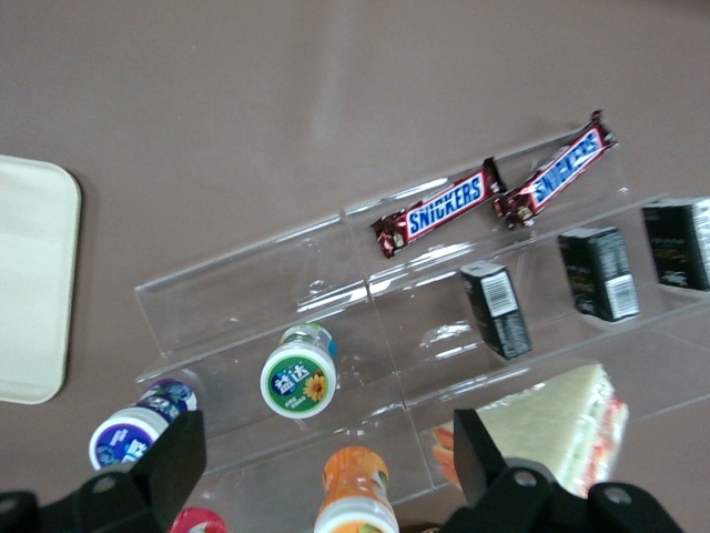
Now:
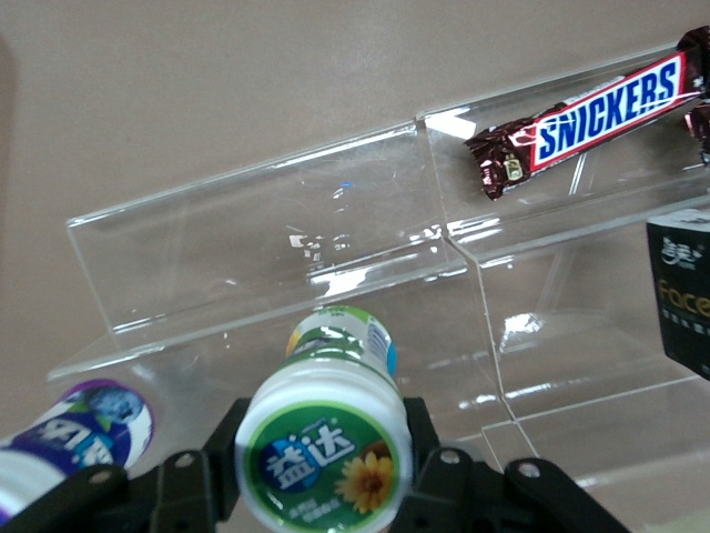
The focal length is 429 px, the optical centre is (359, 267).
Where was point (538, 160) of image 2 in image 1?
[410, 234]
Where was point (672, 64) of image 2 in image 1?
[477, 177]
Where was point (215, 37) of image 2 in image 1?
[219, 171]
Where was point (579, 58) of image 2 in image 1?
[439, 167]
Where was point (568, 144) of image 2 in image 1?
[426, 224]
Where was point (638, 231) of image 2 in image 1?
hidden
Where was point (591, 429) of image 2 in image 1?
[479, 398]
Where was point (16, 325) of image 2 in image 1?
[99, 357]
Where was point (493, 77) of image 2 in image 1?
[388, 182]
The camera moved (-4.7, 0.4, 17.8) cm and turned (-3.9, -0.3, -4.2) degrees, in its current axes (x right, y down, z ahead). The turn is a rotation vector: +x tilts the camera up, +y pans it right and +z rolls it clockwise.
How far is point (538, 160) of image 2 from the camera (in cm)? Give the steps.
In image 1: (410, 234)
Lens distortion: small
With the camera's turn undone = (410, 234) rotated by (3.9, 0.3, 4.2) degrees = (416, 208)
Shift in x = 416 - 538 = -122 px
Pixels from centre = 416 - 359 = 57 px
Depth = (focal length * move right - pixels from centre * move ahead) / shift = (429 * (-4.7) - 57 * 17.8) / (-122) = (-2016.3 - 1014.6) / (-122) = -3030.9 / (-122) = 24.8 cm
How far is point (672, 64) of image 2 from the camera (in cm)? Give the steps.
In image 1: (477, 177)
Lens distortion: small
With the camera's turn undone = (477, 177) rotated by (3.9, 0.3, 4.2) degrees = (489, 155)
Shift in x = 489 - 672 = -183 px
Pixels from centre = 489 - 359 = 130 px
Depth = (focal length * move right - pixels from centre * move ahead) / shift = (429 * (-4.7) - 130 * 17.8) / (-183) = (-2016.3 - 2314) / (-183) = -4330.3 / (-183) = 23.7 cm
